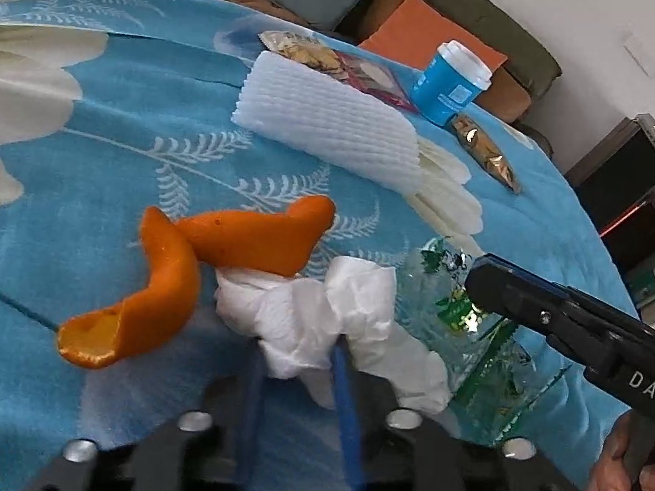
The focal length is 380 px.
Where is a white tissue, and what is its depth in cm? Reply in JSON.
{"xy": [299, 318], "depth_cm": 10.9}
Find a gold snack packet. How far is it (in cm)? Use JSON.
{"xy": [468, 132], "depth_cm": 32.1}
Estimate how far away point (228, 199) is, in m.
0.149
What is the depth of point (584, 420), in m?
0.187
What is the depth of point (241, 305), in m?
0.114
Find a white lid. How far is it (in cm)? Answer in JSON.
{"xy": [455, 53], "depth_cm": 28.0}
